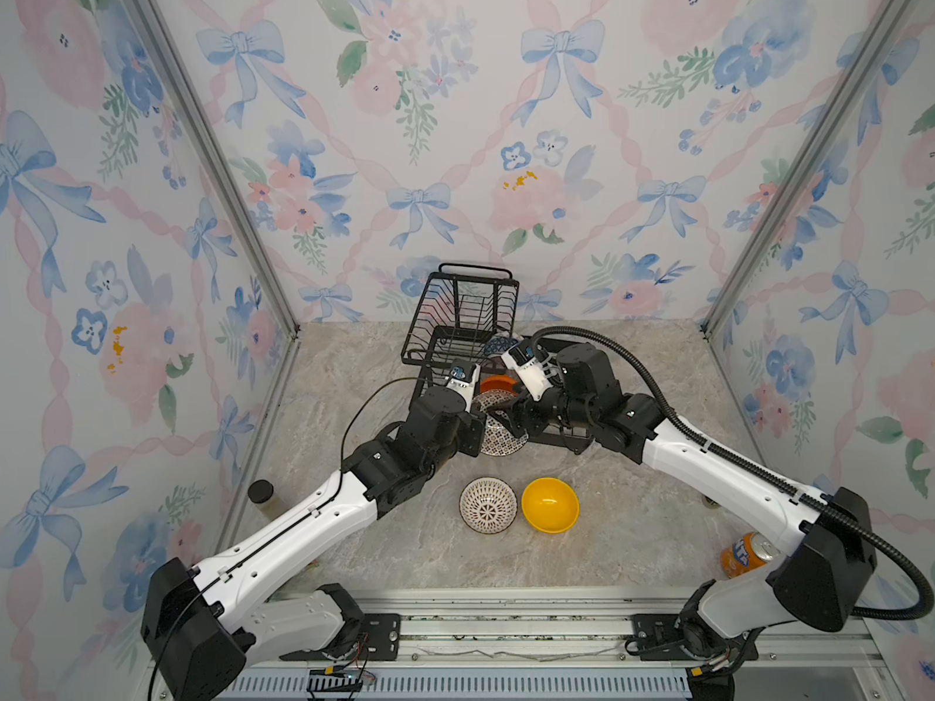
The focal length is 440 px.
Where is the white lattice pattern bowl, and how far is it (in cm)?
(489, 502), 89.7 cm
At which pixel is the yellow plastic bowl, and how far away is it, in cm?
(550, 505), 86.7 cm
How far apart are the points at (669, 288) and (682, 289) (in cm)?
3.6
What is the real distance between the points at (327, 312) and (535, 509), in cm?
78.3
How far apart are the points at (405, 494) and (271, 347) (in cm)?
82.1
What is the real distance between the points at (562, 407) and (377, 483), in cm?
29.4
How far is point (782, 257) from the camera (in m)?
0.995
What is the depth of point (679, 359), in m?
1.165
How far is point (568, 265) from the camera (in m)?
1.119
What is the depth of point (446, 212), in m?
1.007
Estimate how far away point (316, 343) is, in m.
1.196
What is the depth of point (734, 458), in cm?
49.7
